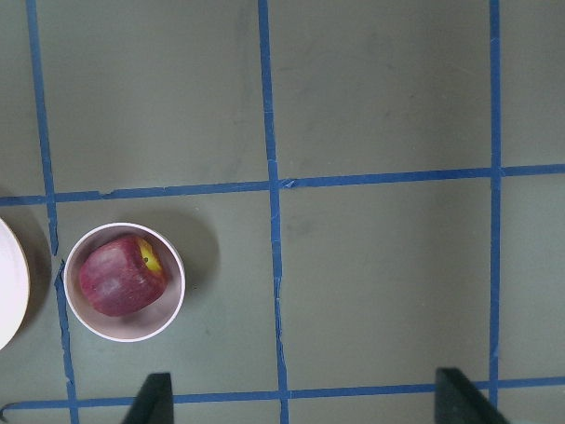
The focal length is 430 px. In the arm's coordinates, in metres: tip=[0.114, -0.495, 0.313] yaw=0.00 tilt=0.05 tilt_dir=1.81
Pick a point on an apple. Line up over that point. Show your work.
Apple: at (123, 277)
Where the gripper would land: (286, 263)
Error right in the picture ~ -0.155 m
Error up in the picture ~ 0.000 m
Picture right, in the arm's axes = (cos(yaw), sin(yaw)) = (cos(0.00), sin(0.00)) = (1.000, 0.000)
Picture up, in the arm's axes = (-sin(yaw), cos(yaw)) = (0.000, 1.000)
Move = error right * picture right + error up * picture up = -0.155 * (1.000, 0.000) + 0.000 * (0.000, 1.000) = (-0.155, 0.000) m
Target = tip + move = (0.114, -0.495) + (-0.155, 0.000) = (-0.041, -0.495) m
Distance to move = sqrt((-0.155)**2 + 0.000**2) = 0.155 m
Already lined up (within 0.02 m)? 0.155 >= 0.02, so no
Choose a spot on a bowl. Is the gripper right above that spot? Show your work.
Bowl: at (135, 326)
Where the gripper would land: (286, 263)
Error right in the picture ~ -0.155 m
Error up in the picture ~ -0.056 m
Picture right, in the arm's axes = (cos(yaw), sin(yaw)) = (cos(0.00), sin(0.00)) = (1.000, 0.000)
Picture up, in the arm's axes = (-sin(yaw), cos(yaw)) = (0.000, 1.000)
Move = error right * picture right + error up * picture up = -0.155 * (1.000, 0.000) + (-0.056) * (0.000, 1.000) = (-0.155, -0.056) m
Target = tip + move = (0.114, -0.495) + (-0.155, -0.056) = (-0.041, -0.551) m
Distance to move = sqrt((-0.155)**2 + (-0.056)**2) = 0.165 m
Lined up (within 0.02 m)? 0.165 >= 0.02, so no
